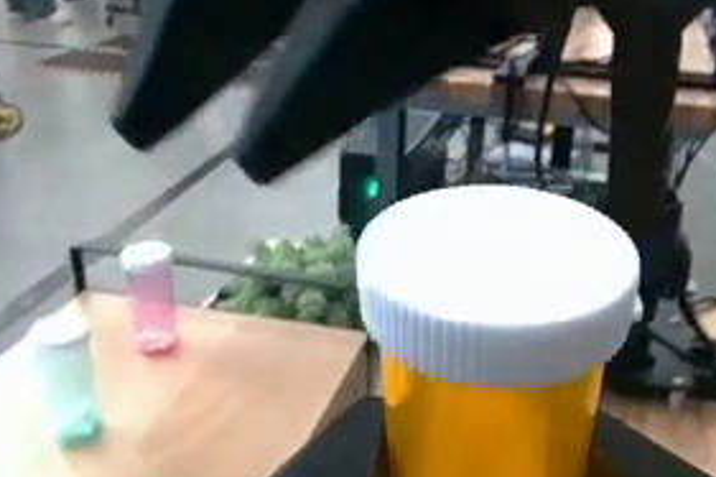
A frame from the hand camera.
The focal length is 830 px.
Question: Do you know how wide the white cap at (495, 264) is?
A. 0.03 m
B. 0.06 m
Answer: A

